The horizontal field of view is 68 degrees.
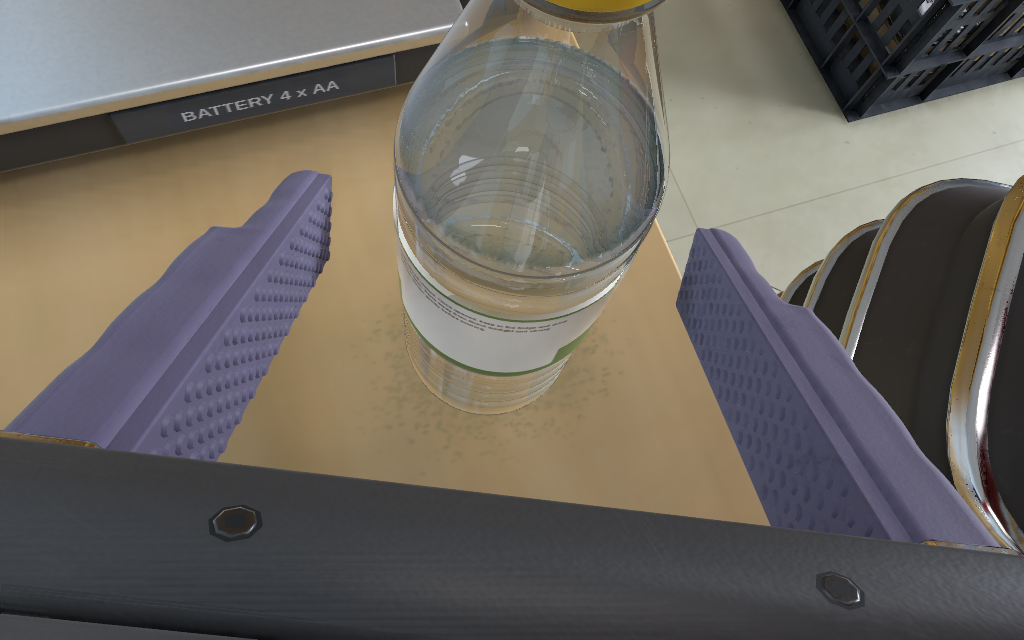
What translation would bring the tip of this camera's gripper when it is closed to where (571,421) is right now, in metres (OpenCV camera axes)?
(0.023, 0.060, 0.086)

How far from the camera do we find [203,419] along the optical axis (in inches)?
4.61

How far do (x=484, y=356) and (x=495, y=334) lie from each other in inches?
0.79

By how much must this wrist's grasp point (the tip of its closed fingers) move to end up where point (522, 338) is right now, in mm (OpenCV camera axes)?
(3, 26, -9)

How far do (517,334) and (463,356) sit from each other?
0.101 ft

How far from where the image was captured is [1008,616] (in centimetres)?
7.5

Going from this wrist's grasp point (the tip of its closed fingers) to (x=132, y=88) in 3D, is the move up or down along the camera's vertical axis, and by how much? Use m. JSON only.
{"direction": "up", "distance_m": 0.062}

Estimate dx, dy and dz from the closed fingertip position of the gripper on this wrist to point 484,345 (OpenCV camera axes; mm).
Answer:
(-7, 28, -2)

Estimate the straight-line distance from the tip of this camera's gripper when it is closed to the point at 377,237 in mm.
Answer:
117

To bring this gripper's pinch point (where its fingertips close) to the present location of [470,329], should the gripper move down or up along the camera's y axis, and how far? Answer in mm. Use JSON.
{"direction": "down", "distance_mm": 24}

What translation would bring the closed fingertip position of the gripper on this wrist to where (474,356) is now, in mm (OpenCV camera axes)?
(-10, 31, 9)

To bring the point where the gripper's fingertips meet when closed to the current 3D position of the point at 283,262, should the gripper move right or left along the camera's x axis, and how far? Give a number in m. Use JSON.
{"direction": "left", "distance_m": 0.046}

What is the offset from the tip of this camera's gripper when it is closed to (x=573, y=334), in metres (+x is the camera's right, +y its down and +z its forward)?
(0.017, 0.025, 0.003)

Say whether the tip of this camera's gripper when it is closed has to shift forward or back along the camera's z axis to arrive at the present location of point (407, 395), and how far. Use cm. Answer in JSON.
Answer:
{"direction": "forward", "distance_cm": 8.2}

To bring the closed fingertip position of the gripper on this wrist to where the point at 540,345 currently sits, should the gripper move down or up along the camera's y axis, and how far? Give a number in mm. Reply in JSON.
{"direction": "down", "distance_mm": 28}

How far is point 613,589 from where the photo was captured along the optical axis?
7.1 centimetres

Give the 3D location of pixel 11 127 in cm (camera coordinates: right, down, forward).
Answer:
(-17.5, -6.7, 26.6)

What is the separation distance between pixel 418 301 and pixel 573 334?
0.142ft

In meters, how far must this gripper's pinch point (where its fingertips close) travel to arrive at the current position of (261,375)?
0.081

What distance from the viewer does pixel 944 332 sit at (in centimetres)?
51.3
